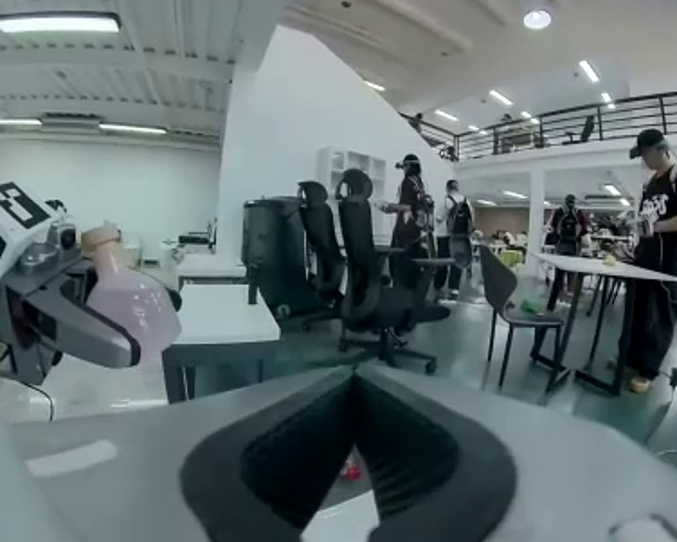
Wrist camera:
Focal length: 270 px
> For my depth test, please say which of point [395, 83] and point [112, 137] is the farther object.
Point [395, 83].
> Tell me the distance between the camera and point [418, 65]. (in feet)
21 feet.
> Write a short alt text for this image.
Wide-angle view past a dark gripper into a busy workspace with desks, office chairs and several people.
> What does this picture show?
It shows a large white-walled indoor space with tables, chairs, people standing around and a railed upper level, seen from behind a gripper, with another device holding a pinkish flask-shaped object on the left.
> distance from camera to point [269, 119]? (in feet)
9 feet.
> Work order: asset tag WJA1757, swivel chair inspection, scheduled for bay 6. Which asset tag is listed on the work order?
WJA1757
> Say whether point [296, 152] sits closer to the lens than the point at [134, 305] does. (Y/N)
N.
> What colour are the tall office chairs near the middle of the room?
The office chairs are black.
